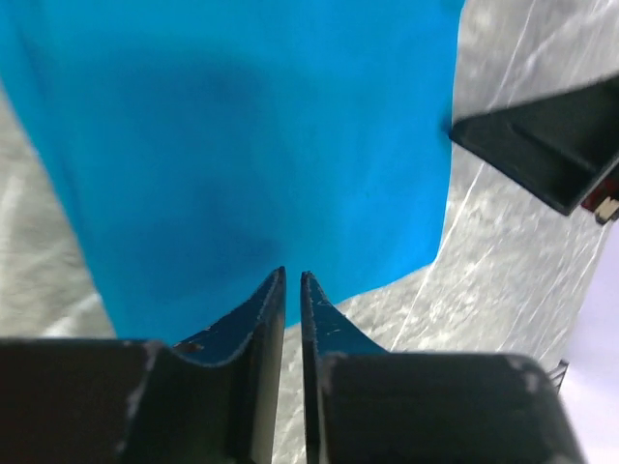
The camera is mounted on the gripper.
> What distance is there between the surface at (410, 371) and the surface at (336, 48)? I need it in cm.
I'd say 19.5 centimeters.
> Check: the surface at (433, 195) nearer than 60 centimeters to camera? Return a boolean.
True
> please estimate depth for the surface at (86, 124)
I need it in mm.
Roughly 150 millimeters.
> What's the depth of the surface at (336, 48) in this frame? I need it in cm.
Looks like 19.5 centimeters.
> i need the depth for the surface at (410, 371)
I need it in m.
0.032 meters from the camera.
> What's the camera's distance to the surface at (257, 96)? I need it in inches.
It's roughly 7.1 inches from the lens.
